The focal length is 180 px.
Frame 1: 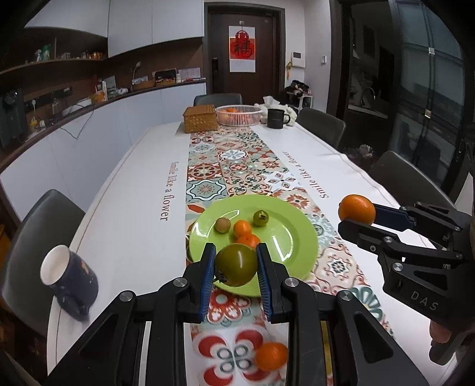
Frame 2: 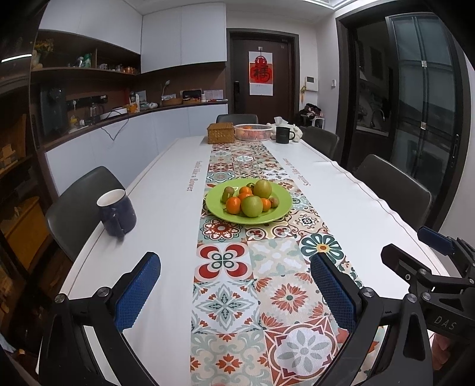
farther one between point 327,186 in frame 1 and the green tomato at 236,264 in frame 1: Point 327,186 in frame 1
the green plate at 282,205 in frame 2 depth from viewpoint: 0.437 m
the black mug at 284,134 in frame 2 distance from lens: 1.004 m
